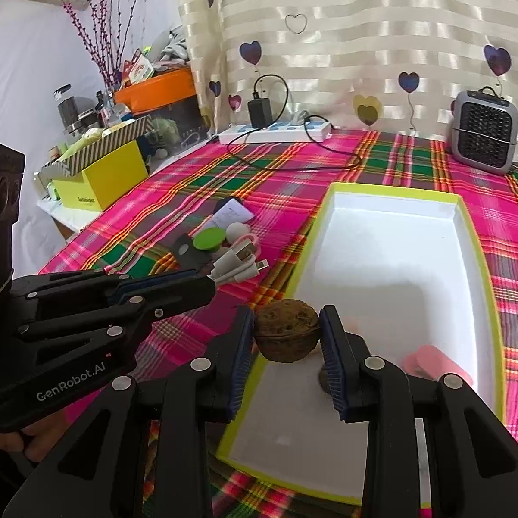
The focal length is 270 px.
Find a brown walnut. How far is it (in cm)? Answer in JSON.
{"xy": [287, 334], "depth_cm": 10.5}
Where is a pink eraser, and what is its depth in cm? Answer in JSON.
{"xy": [437, 360], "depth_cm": 12.9}
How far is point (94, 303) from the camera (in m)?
0.12
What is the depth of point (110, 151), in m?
0.42
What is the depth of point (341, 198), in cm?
29.4
